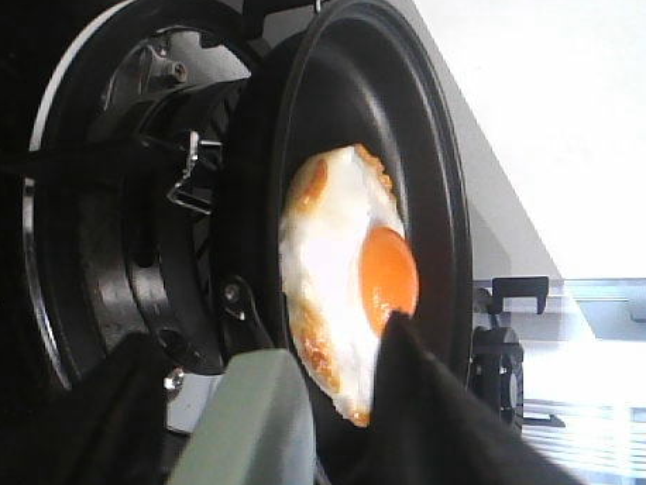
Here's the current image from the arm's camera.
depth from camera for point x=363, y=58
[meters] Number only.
0.24
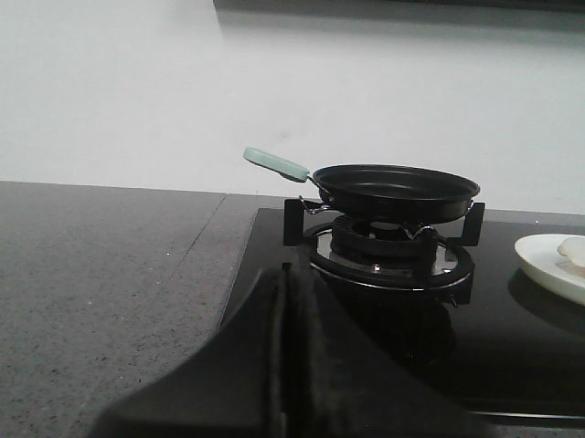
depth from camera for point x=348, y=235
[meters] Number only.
0.44
